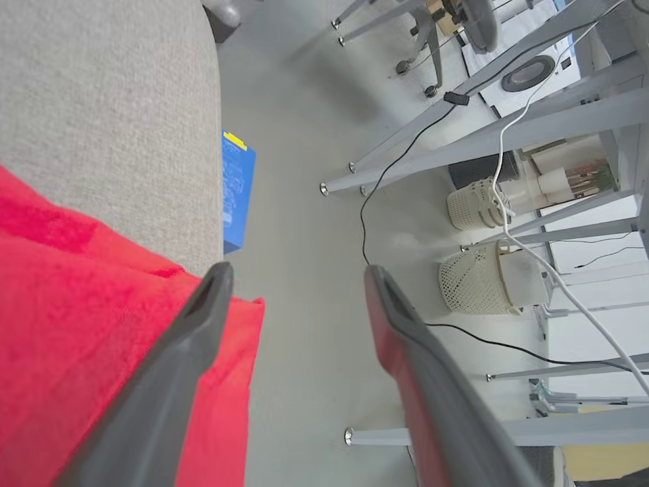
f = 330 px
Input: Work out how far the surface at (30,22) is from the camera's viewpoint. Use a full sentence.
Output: In this image, the depth of the surface at (30,22) is roughly 0.153 m.
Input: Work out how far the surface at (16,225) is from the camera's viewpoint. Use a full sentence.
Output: In this image, the depth of the surface at (16,225) is roughly 0.120 m.
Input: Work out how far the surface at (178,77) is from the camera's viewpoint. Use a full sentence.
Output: In this image, the depth of the surface at (178,77) is roughly 0.243 m.
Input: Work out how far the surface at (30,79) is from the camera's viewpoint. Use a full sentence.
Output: In this image, the depth of the surface at (30,79) is roughly 0.146 m.
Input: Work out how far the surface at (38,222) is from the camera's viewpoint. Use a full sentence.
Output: In this image, the depth of the surface at (38,222) is roughly 0.127 m.
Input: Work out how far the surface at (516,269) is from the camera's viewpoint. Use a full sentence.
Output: In this image, the depth of the surface at (516,269) is roughly 1.310 m.
